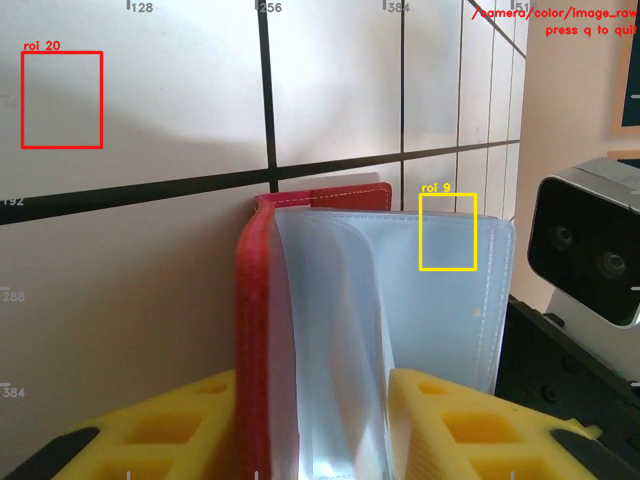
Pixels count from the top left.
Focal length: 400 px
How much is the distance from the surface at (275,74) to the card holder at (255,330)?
~8.1 centimetres

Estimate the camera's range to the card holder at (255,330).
~6.9 centimetres

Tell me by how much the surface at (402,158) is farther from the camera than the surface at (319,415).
~10.5 centimetres

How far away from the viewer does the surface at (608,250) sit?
~12.0 centimetres

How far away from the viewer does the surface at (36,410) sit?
~7.2 centimetres

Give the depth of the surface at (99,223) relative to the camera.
~7.9 centimetres

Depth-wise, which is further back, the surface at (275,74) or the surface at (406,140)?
the surface at (406,140)

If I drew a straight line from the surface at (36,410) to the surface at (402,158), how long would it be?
~17.5 centimetres

